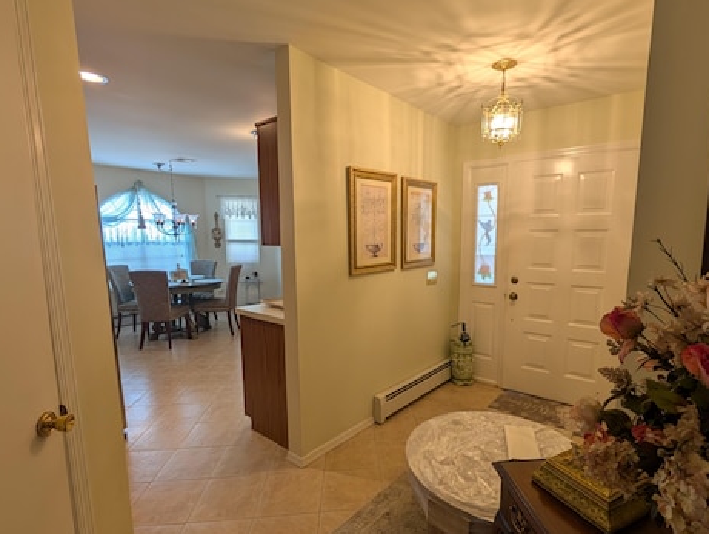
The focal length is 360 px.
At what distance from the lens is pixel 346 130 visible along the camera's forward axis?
2.47 m

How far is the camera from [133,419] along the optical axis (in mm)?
3019

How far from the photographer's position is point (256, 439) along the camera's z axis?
2648 millimetres

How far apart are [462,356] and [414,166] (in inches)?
72.3

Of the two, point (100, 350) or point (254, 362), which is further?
point (254, 362)

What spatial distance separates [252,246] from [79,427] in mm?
6393

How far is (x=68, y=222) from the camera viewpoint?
46.7 inches

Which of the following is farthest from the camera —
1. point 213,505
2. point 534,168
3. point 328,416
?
point 534,168

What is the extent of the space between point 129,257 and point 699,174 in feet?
23.2

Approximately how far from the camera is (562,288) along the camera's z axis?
2.96 m

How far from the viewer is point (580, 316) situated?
2884 mm

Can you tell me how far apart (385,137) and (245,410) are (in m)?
2.39

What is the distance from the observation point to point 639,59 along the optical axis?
6.85 ft

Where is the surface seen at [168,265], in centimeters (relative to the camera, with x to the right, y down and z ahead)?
(-330, 0, 665)

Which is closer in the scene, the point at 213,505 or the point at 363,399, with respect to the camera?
the point at 213,505

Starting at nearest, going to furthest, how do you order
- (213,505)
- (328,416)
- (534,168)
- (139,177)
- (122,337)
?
(213,505)
(328,416)
(534,168)
(122,337)
(139,177)

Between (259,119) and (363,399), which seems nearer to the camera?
(363,399)

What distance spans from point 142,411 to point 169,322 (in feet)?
6.21

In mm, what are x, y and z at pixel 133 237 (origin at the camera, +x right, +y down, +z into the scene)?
(-3647, -455, 6218)

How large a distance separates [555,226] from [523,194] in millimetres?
397

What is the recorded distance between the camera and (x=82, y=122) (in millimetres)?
1286

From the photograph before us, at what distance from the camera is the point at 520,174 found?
3.13 m

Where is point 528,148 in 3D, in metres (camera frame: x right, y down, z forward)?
(1.52, -1.01, 3.08)
